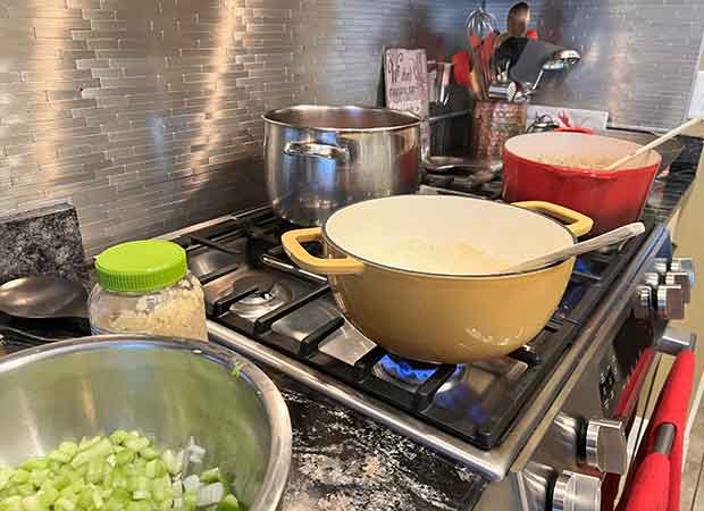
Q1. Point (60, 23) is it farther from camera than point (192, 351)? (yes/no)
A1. yes

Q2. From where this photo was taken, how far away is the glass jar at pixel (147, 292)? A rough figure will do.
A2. 85 cm

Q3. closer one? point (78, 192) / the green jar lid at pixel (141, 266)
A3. the green jar lid at pixel (141, 266)

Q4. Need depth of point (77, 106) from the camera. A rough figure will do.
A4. 113 cm

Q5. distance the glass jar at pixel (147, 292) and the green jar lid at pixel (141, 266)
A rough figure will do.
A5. 3 cm

